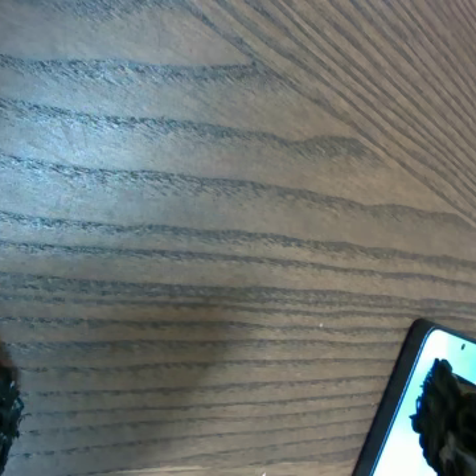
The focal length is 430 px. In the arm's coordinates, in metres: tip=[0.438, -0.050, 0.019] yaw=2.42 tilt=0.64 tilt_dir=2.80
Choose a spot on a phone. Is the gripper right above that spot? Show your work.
Phone: at (392, 454)
Going straight down, the gripper lands at: (161, 341)
Offset right in the picture ≈ 0.107 m
Offset up in the picture ≈ -0.083 m
Picture right, in the arm's axes = (cos(yaw), sin(yaw)) = (cos(2.42), sin(2.42)) = (-0.751, 0.661)
Picture up, in the arm's axes = (-sin(yaw), cos(yaw)) = (-0.661, -0.751)
Move = offset right × picture right + offset up × picture up = 0.107 × (-0.751, 0.661) + (-0.083) × (-0.661, -0.751) = (-0.025, 0.133) m
New position = tip + move = (0.438, -0.050) + (-0.025, 0.133) = (0.413, 0.083) m
Length of the move = √((-0.025)² + 0.133²) = 0.135 m
Lined up (within 0.02 m)? 0.135 ≥ 0.02, so no
